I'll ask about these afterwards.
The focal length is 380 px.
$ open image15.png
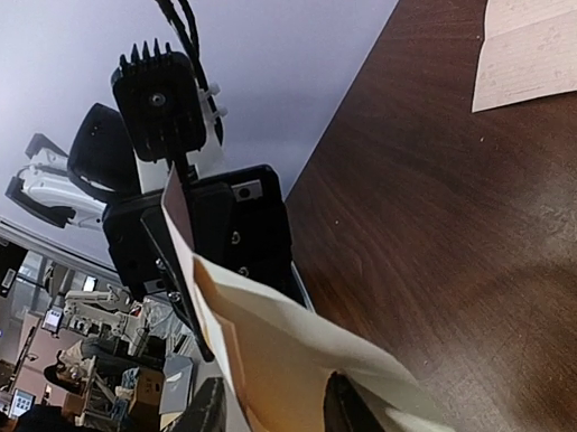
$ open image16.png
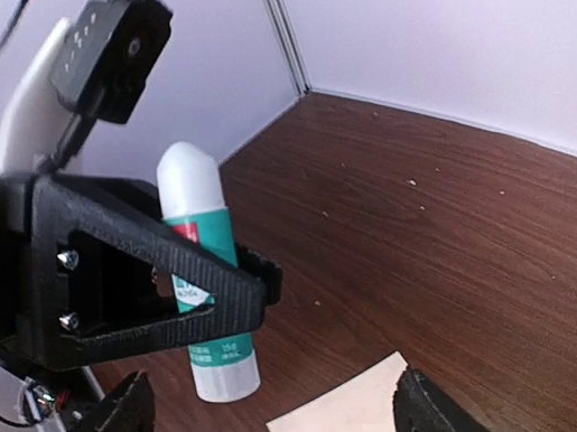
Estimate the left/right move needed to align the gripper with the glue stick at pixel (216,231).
Left: 0.7 inches
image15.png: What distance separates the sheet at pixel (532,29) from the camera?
12.1 inches
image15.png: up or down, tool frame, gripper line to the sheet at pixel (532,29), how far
Up: 4.8 inches
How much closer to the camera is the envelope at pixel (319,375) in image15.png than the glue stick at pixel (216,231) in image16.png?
1.1 inches
